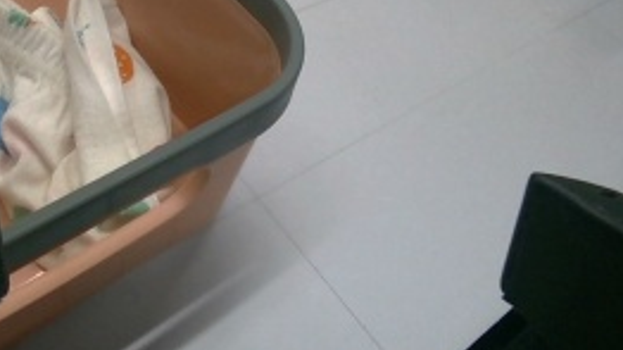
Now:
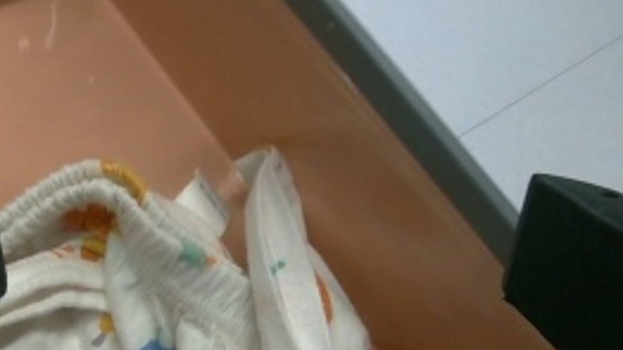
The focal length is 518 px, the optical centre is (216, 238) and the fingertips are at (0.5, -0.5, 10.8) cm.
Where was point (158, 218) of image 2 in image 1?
out of view
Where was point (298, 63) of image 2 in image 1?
out of view
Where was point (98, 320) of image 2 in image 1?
out of view
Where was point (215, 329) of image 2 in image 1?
[40, 77]
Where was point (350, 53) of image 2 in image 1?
out of view
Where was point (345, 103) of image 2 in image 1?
out of view
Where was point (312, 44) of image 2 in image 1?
out of view
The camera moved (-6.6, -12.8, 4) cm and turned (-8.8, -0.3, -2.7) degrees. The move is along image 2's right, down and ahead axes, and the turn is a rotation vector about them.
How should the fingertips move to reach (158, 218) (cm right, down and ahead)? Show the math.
Match in image 1: out of view, so can't triangulate
Depth by eye ≈ 15.1 cm
Right of the camera = (x − centre x) × depth / focal length = (158 − 216) × 15.1 / 518 = -1.7 cm
Down from the camera = (y − centre y) × depth / focal length = (218 − 238) × 15.1 / 518 = -0.6 cm
Offset = (right, down, depth) − fingertips = (-1.7, -0.6, 15.1) − (0.5, -0.5, 10.8) = (-2.2, -0.1, 4.3) cm
Between the fingers? no
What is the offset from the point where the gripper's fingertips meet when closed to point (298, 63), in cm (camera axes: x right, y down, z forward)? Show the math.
Match in image 1: out of view, so can't triangulate
Depth by eye ≈ 15.3 cm
Right of the camera = (x − centre x) × depth / focal length = (298 − 216) × 15.3 / 518 = 2.4 cm
Down from the camera = (y − centre y) × depth / focal length = (63 − 238) × 15.3 / 518 = -5.2 cm
Offset = (right, down, depth) − fingertips = (2.4, -5.2, 15.3) − (0.5, -0.5, 10.8) = (1.9, -4.7, 4.5) cm
Between the fingers? no
